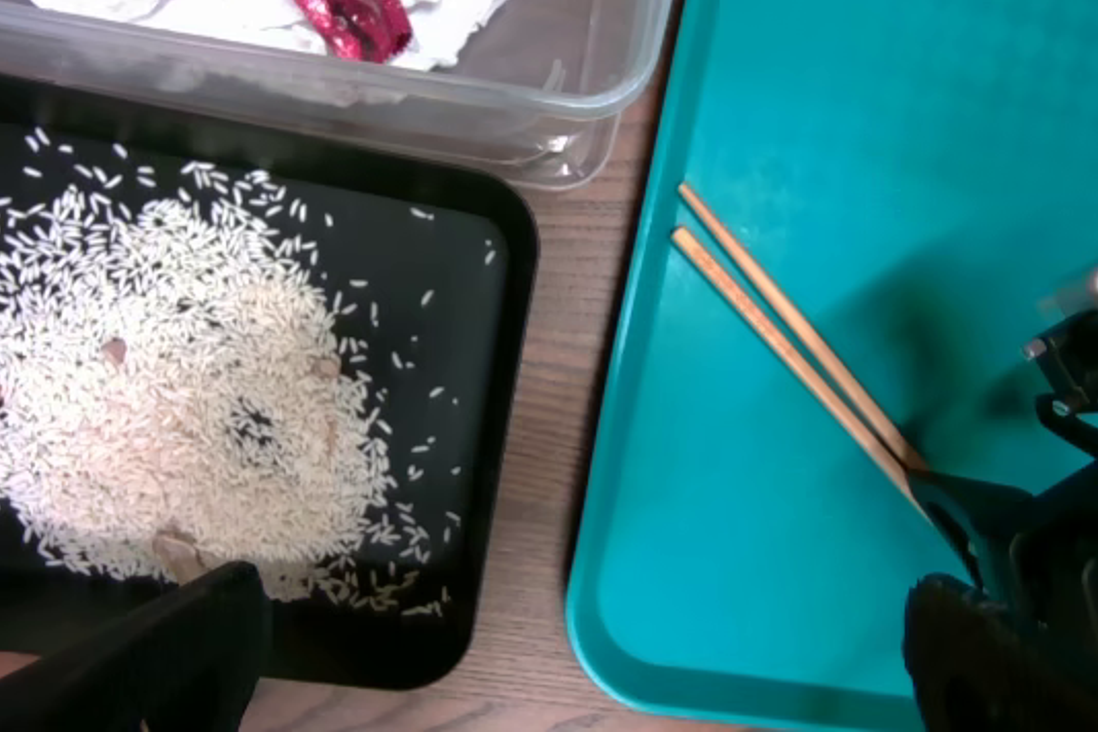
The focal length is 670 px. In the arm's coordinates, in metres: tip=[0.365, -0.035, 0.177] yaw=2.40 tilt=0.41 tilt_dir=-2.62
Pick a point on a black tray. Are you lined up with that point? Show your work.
Black tray: at (15, 605)
Where the gripper would land: (529, 415)
Error right in the image ≈ -0.194 m
Error up in the image ≈ -0.069 m
Image right, in the arm's axes = (cos(yaw), sin(yaw)) = (cos(2.40), sin(2.40)) = (-0.737, 0.675)
Image up, in the arm's axes = (-sin(yaw), cos(yaw)) = (-0.675, -0.737)
Move = error right × image right + error up × image up = -0.194 × (-0.737, 0.675) + (-0.069) × (-0.675, -0.737) = (0.190, -0.080) m
New position = tip + move = (0.365, -0.035) + (0.190, -0.080) = (0.555, -0.115) m
Length of the move = √(0.190² + (-0.080)²) = 0.206 m
Lined up (within 0.02 m)? 0.206 ≥ 0.02, so no
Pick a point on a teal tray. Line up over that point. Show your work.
Teal tray: at (938, 142)
Where the gripper would land: (529, 415)
Error right in the image ≈ 0.176 m
Error up in the image ≈ 0.118 m
Image right, in the arm's axes = (cos(yaw), sin(yaw)) = (cos(2.40), sin(2.40)) = (-0.737, 0.675)
Image up, in the arm's axes = (-sin(yaw), cos(yaw)) = (-0.675, -0.737)
Move = error right × image right + error up × image up = 0.176 × (-0.737, 0.675) + 0.118 × (-0.675, -0.737) = (-0.209, 0.032) m
New position = tip + move = (0.365, -0.035) + (-0.209, 0.032) = (0.156, -0.003) m
Length of the move = √((-0.209)² + 0.032²) = 0.211 m
Already lined up (within 0.02 m)? 0.211 ≥ 0.02, so no
